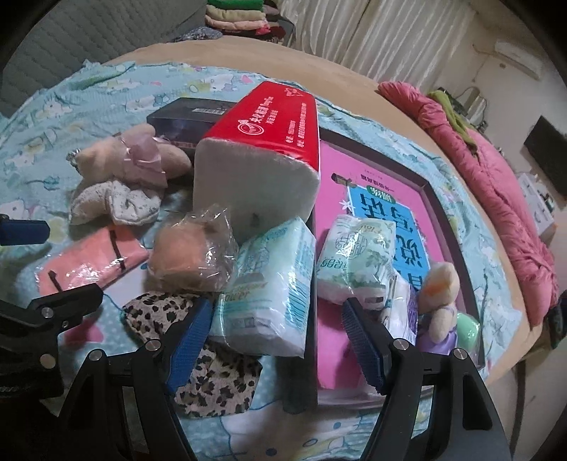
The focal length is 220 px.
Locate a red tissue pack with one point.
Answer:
[269, 141]

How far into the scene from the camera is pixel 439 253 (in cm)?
24.6

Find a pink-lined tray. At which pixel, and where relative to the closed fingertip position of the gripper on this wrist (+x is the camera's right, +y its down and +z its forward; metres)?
[409,200], offset (0.199, -0.102, 0.162)

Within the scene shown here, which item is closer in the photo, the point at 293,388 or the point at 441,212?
the point at 293,388

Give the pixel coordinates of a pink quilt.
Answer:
(496, 184)

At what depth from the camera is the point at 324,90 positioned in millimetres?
525

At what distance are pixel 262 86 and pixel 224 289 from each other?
20.3cm

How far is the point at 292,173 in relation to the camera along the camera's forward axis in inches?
4.51

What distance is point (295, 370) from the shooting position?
0.413 feet

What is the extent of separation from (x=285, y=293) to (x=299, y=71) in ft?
2.706

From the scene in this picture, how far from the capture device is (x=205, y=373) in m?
0.098

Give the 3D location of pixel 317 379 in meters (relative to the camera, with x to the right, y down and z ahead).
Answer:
(0.020, 0.073, 0.099)

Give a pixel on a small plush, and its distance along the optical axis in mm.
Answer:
[439,294], 135 mm

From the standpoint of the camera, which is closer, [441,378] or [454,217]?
[441,378]

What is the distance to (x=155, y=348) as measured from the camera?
0.067 m

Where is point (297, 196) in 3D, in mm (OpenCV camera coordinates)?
(10, -27, 126)

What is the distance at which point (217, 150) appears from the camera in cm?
10.7

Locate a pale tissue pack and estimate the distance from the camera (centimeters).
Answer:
(269, 290), 10.2 centimeters

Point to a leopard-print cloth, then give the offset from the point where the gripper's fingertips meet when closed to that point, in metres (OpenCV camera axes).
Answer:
[209,376], offset (-0.039, 0.035, -0.031)

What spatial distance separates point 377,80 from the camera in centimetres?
202.0

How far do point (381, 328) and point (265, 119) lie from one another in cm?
14.0

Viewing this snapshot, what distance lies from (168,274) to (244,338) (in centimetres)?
5.4

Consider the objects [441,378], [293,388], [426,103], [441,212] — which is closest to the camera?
[441,378]
